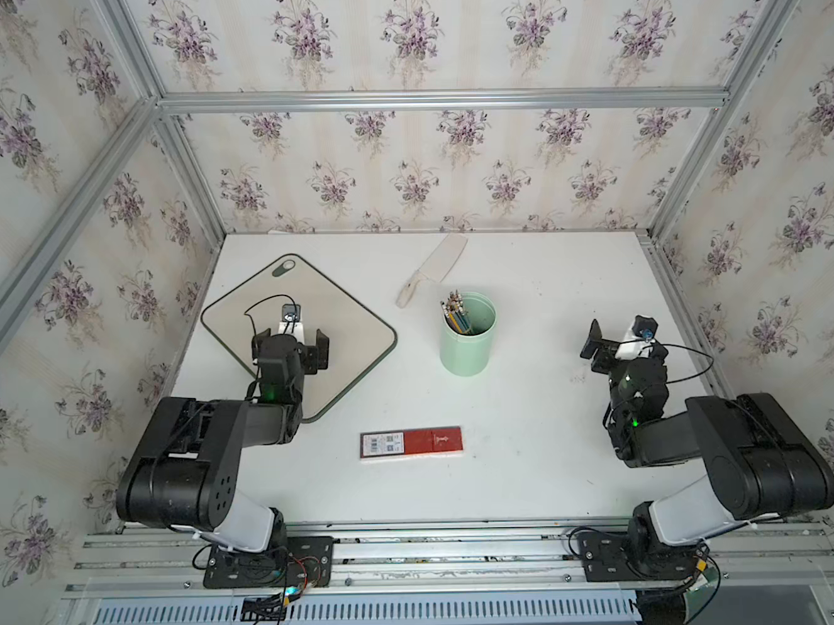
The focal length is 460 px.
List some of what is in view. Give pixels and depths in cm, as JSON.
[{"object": "beige green-rimmed cutting board", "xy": [358, 340], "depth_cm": 100.7}, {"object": "white speckled cleaver knife", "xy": [436, 267], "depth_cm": 116.2}, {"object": "mint green pencil cup", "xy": [463, 354], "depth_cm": 88.8}, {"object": "aluminium mounting rail frame", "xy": [399, 586], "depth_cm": 73.2}, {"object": "red flat box", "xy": [375, 444], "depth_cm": 86.0}, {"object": "coloured pencils bundle", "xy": [459, 319], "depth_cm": 86.2}]
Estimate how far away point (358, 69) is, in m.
0.95
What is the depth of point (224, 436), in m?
0.48
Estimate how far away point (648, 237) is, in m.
1.27
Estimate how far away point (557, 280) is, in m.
1.13
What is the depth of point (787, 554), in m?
0.77
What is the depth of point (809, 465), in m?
0.46
